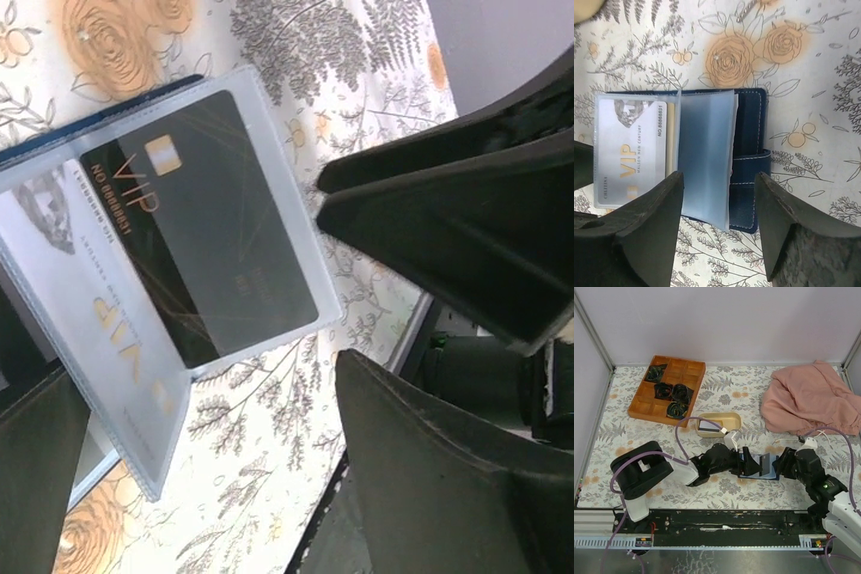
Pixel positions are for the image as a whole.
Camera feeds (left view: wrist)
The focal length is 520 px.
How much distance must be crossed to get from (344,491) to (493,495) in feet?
0.768

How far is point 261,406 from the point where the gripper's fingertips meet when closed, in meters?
0.096

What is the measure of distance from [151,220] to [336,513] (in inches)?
7.75

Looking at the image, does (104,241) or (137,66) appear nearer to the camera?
(104,241)

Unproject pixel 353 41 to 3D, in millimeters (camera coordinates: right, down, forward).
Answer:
(42, -161, 344)

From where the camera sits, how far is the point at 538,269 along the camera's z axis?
0.561ft

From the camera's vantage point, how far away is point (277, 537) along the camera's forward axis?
0.782 feet

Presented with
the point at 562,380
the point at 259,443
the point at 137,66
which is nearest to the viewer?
the point at 137,66

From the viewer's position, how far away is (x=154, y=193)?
0.522 ft

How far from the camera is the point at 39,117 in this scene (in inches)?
6.15

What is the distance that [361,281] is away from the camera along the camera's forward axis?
0.326m

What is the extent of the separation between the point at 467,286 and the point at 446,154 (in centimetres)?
6.1

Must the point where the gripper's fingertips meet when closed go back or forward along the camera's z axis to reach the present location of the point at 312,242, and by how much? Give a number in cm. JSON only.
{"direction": "forward", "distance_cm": 2.2}

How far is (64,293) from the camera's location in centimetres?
12.1

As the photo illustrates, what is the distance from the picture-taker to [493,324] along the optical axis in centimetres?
17.2

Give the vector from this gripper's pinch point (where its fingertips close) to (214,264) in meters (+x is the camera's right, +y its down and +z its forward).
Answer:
(-0.004, -0.028, 0.021)

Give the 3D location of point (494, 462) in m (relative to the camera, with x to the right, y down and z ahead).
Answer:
(0.028, 0.024, 0.073)

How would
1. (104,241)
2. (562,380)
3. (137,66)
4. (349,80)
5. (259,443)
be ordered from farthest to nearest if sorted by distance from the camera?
(349,80) > (562,380) > (259,443) > (137,66) > (104,241)

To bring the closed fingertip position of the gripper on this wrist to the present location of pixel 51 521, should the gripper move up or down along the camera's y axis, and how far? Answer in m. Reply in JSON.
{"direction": "down", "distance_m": 0.031}

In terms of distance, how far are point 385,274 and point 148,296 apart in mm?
221

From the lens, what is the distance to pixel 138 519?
6.90 inches

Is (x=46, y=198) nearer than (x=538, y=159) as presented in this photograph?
Yes

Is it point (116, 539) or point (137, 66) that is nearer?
point (116, 539)

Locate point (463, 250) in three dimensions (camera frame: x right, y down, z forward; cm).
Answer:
(5.6, -1.2, 17.3)

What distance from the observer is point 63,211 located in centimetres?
13.2

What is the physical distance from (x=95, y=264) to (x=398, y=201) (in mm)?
96

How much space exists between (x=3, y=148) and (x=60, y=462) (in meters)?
0.095
